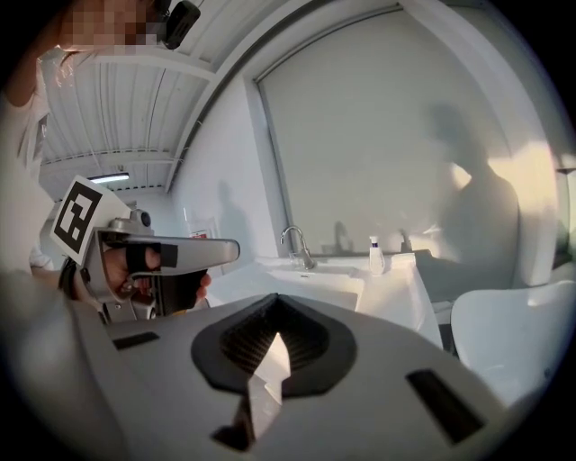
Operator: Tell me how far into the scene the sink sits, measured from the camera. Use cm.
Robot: 62.3 centimetres
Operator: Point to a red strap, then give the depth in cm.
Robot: No red strap in view
